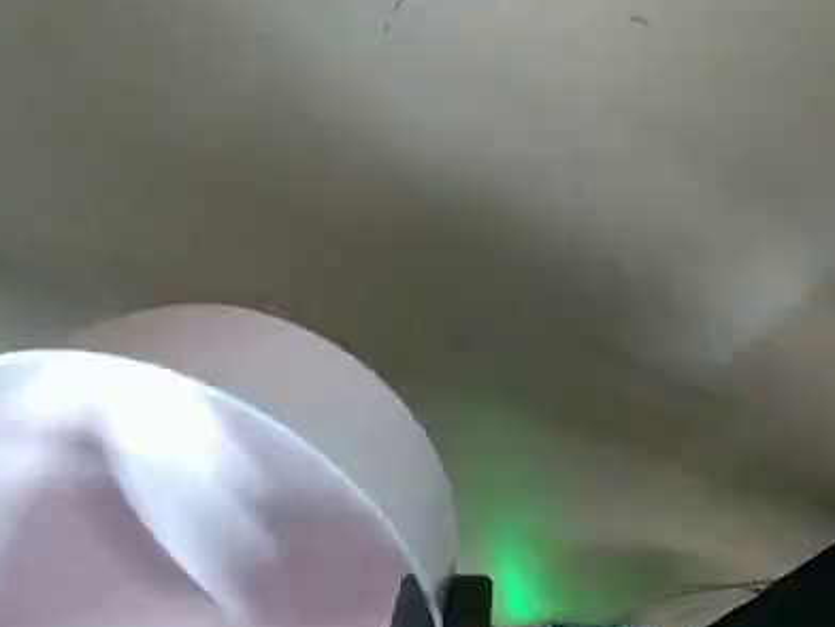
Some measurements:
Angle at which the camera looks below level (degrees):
45
